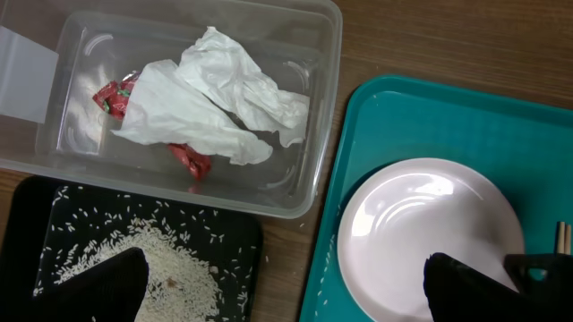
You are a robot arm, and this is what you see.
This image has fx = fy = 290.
Q1. Does the crumpled napkin at (214, 110) lie closer than 0.1 meters to the tips of the claw?
A1. no

Q2. How far would the fingers have to move in a straight line to touch the black tray at (26, 206) in metres?
A2. approximately 0.381 meters

